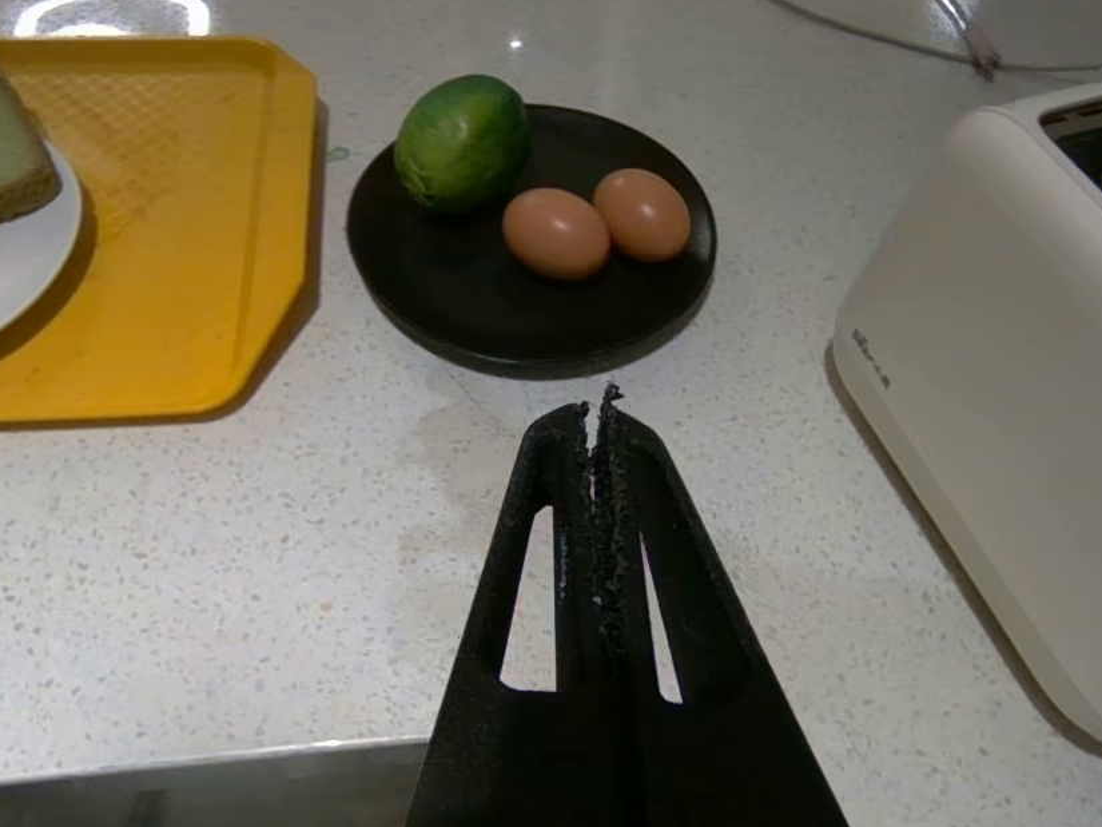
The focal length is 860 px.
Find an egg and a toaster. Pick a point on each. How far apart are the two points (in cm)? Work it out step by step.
Egg: at (552, 222), depth ≈ 44.1 cm
Toaster: at (1093, 346), depth ≈ 29.1 cm
Offset in the image plane ≈ 19.7 cm
Depth offset = 44.1 − 29.1 = 15.0 cm
Straight-line distance = √(offset in the image plane² + depth offset²) = √(19.7² + 15.0²) = 24.8 cm
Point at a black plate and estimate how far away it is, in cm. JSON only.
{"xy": [510, 322], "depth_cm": 45.1}
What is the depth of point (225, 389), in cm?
41.2
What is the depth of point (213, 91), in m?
0.544
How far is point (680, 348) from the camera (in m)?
0.458
